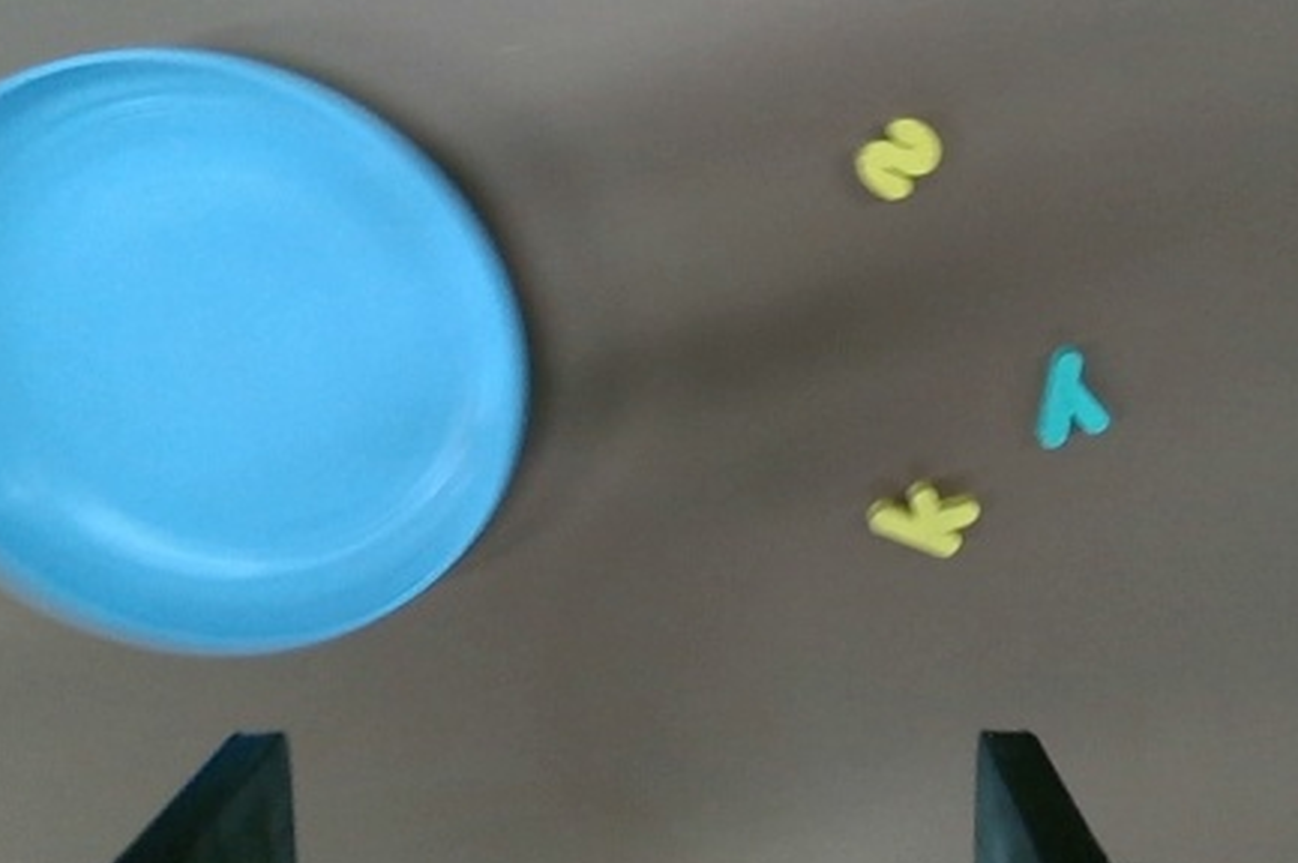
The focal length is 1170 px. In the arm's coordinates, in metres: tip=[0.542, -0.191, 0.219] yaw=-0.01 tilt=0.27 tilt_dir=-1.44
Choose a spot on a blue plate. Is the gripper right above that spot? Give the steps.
Blue plate: at (184, 358)
Where the gripper would land: (648, 265)
Error right in the picture ≈ -0.150 m
Error up in the picture ≈ -0.022 m
Picture right, in the arm's axes = (cos(yaw), sin(yaw)) = (cos(-0.01), sin(-0.01)) = (1.000, -0.010)
Picture up, in the arm's axes = (-sin(yaw), cos(yaw)) = (0.010, 1.000)
Move = error right × picture right + error up × picture up = -0.150 × (1.000, -0.010) + (-0.022) × (0.010, 1.000) = (-0.150, -0.020) m
Target = tip + move = (0.542, -0.191) + (-0.150, -0.020) = (0.392, -0.211) m
Distance to move = √((-0.150)² + (-0.020)²) = 0.151 m
Lined up (within 0.02 m)? 0.151 ≥ 0.02, so no
